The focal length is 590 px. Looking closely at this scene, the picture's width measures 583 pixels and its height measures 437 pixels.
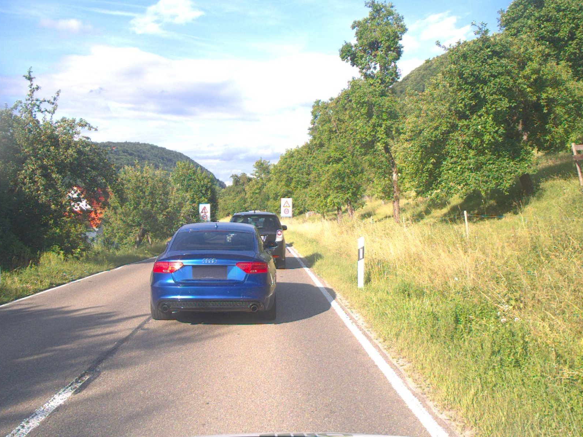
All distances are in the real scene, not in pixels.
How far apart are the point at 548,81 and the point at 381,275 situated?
1211 cm

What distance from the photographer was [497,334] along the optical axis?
636 centimetres

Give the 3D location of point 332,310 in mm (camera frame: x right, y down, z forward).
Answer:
(656, 1424, 9547)

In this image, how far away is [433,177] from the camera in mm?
21987

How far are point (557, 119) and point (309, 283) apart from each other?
39.9 feet

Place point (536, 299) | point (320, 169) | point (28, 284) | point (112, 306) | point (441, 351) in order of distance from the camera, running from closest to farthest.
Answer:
point (441, 351), point (536, 299), point (112, 306), point (28, 284), point (320, 169)

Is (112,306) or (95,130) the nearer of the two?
(112,306)

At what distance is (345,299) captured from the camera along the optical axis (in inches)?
435

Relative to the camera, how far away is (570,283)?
7.94 m

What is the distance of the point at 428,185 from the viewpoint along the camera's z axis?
864 inches

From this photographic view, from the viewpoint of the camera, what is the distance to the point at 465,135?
21595 mm

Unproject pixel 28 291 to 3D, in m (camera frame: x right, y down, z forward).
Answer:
(-5.47, 1.44, 12.09)

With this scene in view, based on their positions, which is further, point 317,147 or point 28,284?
point 317,147

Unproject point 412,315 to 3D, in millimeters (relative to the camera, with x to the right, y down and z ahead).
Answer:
(1690, 1291, 8293)

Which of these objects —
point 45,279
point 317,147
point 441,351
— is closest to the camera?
point 441,351

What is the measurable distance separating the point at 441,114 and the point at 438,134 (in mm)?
884

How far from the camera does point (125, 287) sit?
1258 centimetres

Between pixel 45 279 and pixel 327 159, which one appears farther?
pixel 327 159

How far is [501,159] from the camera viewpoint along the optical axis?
20346 mm

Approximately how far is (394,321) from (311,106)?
36.4 meters

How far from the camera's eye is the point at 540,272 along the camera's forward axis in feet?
28.9

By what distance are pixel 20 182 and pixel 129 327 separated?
15547 millimetres

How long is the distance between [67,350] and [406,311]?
438cm
